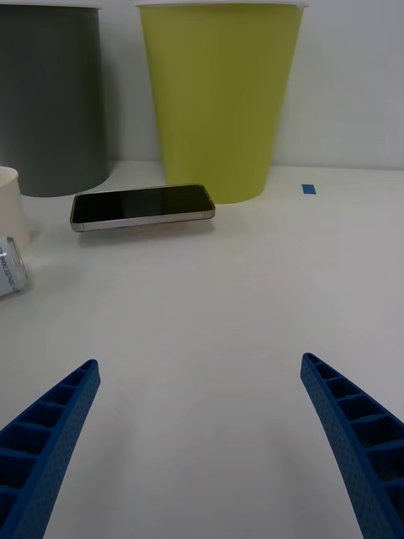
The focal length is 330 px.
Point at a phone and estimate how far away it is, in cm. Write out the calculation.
Location: (86, 212)
Endpoints: (71, 214), (209, 199)
Size in the image = √((209 − 71)² + (214 − 199)²) = 139 px
Actual size ≈ 16.0 cm
Depth = focal length × actual size / size in the image = 330 × 16.0 / 139 = 38.0 cm
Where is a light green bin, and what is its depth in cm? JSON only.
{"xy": [219, 90], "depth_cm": 37.8}
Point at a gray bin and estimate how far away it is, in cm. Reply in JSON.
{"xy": [52, 119], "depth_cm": 43.3}
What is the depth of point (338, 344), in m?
0.27
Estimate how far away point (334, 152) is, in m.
0.58
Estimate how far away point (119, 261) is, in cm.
36.0
